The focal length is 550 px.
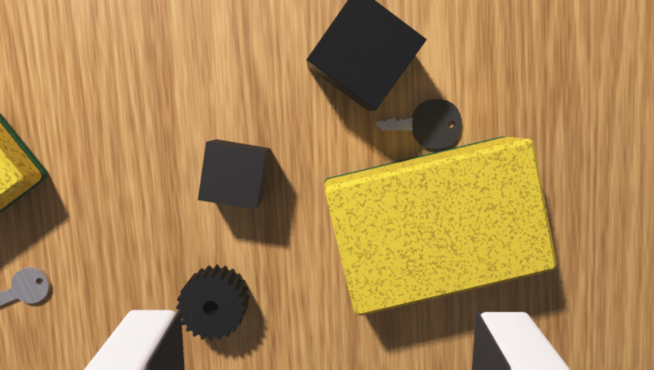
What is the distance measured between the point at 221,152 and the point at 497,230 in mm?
139

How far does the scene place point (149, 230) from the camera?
0.975 feet

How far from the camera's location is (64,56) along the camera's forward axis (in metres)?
0.285

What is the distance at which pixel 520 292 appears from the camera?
0.306m

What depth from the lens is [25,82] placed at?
0.286m

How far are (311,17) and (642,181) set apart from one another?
20.2 centimetres

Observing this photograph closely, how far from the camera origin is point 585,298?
12.10 inches

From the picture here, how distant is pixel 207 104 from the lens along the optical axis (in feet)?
0.950

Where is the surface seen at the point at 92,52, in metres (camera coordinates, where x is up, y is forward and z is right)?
(0.069, 0.285, -0.123)

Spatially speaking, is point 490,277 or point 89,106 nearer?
point 490,277

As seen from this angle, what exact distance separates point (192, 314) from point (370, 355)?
0.336 feet

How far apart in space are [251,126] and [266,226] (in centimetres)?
5.5

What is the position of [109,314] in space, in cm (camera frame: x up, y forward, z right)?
(-7.2, 30.3, -12.1)

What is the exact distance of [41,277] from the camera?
29.6cm

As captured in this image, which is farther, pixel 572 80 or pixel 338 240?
pixel 572 80

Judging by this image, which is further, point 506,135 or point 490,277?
point 506,135

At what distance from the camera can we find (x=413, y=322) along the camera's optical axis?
0.307m

